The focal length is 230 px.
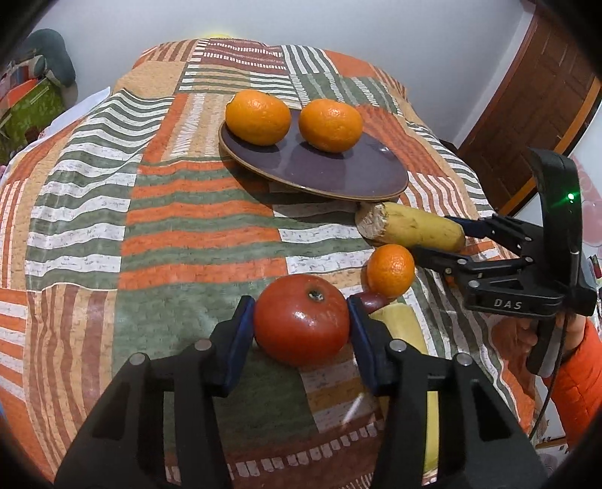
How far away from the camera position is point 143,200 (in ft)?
0.48

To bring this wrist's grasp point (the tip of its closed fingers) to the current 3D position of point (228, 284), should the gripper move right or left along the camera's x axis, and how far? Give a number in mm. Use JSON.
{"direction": "left", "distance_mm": 44}

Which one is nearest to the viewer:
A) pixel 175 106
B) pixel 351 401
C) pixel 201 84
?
pixel 351 401

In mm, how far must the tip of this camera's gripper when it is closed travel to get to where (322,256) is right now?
44

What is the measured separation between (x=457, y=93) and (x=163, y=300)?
7.110ft

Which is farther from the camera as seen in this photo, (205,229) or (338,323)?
(205,229)

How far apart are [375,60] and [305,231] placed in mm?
1478

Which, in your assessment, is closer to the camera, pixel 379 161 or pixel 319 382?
pixel 319 382

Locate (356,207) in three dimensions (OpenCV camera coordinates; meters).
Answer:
(0.047, -0.031, 0.196)

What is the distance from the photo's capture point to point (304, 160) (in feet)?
0.70

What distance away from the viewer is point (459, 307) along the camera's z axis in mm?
171

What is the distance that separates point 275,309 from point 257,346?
0.124 feet

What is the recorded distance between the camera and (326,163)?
218mm

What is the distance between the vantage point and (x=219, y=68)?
30.7 cm

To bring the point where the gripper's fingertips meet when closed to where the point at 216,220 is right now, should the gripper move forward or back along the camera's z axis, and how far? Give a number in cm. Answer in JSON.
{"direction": "forward", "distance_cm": 2.4}

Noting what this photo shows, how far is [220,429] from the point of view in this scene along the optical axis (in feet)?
0.27

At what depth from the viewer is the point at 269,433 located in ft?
0.29

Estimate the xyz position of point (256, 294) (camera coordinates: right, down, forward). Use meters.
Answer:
(-0.028, 0.031, 0.135)

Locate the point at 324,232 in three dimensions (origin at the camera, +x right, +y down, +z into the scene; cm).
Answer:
(1.7, -0.8, 17.5)

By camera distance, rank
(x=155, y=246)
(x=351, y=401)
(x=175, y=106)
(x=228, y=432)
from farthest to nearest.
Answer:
(x=175, y=106) → (x=155, y=246) → (x=351, y=401) → (x=228, y=432)

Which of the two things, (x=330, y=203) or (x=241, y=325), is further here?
(x=330, y=203)

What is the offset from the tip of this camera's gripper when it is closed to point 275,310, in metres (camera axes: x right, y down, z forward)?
(-0.011, -0.005, -0.034)

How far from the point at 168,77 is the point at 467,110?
226.2 centimetres

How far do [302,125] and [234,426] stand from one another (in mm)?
249

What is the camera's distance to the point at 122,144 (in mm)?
172

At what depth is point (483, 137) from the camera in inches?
55.00
